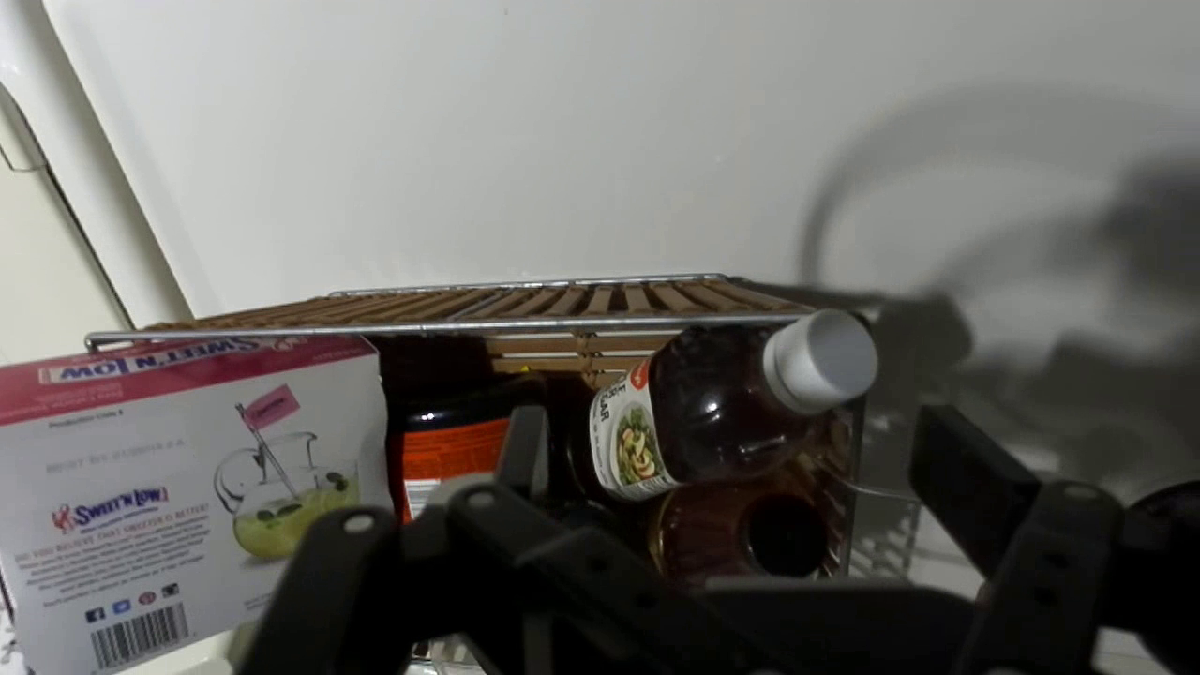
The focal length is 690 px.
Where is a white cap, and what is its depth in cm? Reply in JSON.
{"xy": [818, 354], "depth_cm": 20.8}
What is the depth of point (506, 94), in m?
0.333
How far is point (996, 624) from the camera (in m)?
0.077
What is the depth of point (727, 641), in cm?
7.5
